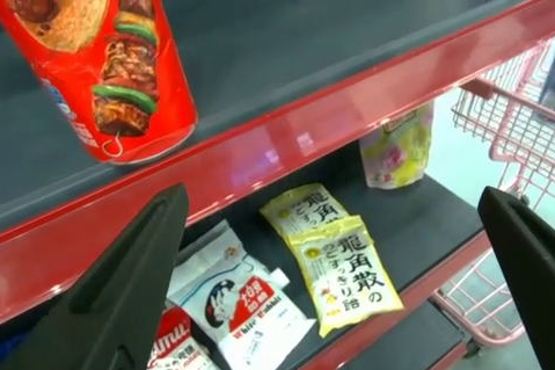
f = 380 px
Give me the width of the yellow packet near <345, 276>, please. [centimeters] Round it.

12 centimetres

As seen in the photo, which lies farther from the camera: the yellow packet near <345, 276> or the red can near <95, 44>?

The yellow packet

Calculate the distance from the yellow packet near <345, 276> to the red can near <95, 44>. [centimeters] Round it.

50 centimetres

